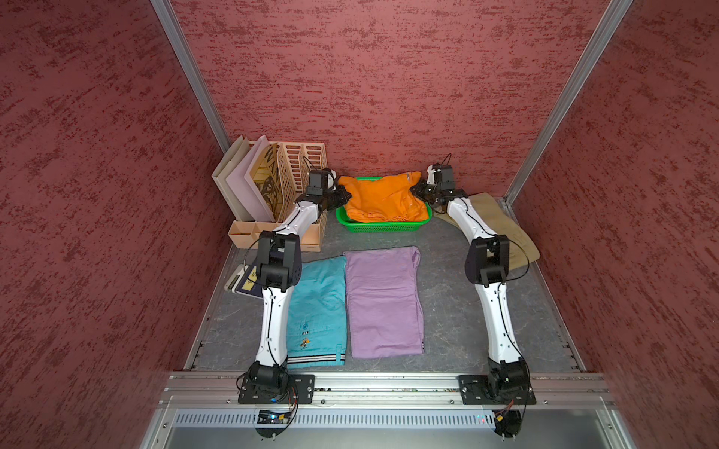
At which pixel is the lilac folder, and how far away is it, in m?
(255, 208), 0.975 m
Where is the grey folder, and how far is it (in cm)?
(220, 176), 86.8 cm
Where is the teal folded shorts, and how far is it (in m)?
(316, 333), 0.823 m
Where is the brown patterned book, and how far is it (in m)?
(264, 176), 0.998 m
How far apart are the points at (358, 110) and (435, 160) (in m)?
0.38
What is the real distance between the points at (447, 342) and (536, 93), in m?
0.87
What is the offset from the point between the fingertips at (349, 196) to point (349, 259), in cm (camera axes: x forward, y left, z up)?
-5.2, -0.2, -24.1
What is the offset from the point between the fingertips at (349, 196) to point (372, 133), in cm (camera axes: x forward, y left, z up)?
-4.9, -9.0, 23.0
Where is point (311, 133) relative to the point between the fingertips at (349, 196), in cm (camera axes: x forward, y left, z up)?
-4.6, 13.8, 23.1
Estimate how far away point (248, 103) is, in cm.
93.3
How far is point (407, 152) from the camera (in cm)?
108.2
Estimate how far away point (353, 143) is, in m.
1.05
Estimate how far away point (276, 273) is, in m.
0.63
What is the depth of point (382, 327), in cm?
85.3
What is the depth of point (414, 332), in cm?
84.0
